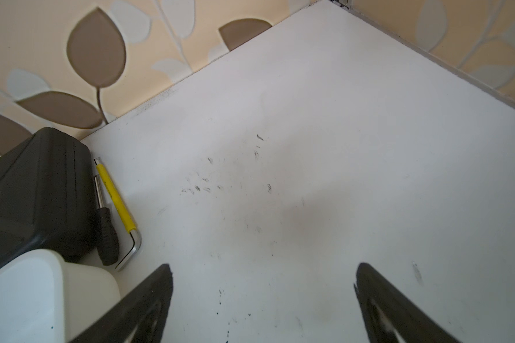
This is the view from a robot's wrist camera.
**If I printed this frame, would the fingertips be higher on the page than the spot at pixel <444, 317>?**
Yes.

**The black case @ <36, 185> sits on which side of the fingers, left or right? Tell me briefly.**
Hmm, left.

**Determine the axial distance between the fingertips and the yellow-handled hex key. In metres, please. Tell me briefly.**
0.139 m along the approach axis.

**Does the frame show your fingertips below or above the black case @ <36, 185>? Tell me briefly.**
The fingertips appear below the black case @ <36, 185> in the frame.

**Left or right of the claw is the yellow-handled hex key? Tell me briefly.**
The answer is left.

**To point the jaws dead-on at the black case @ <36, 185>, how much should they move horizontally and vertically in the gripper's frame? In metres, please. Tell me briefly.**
It's 0.256 m to the left and 0.028 m down.

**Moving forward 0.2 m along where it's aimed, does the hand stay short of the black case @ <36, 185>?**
No.

